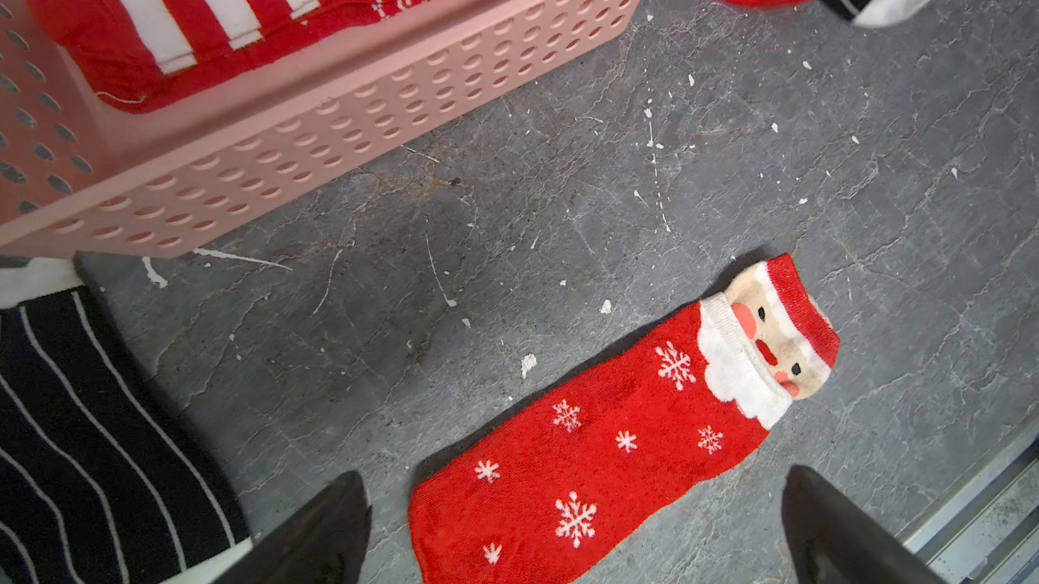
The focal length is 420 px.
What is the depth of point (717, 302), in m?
0.242
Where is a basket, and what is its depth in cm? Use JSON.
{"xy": [104, 188], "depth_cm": 13.0}
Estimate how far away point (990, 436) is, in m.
0.270
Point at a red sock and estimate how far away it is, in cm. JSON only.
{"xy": [532, 505], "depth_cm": 21.1}
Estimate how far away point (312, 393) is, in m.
0.208
